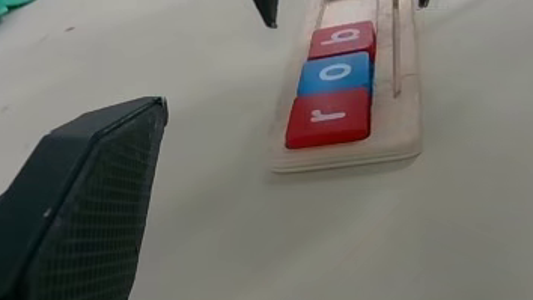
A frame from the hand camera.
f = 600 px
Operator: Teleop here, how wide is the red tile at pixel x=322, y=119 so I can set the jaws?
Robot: 31 millimeters
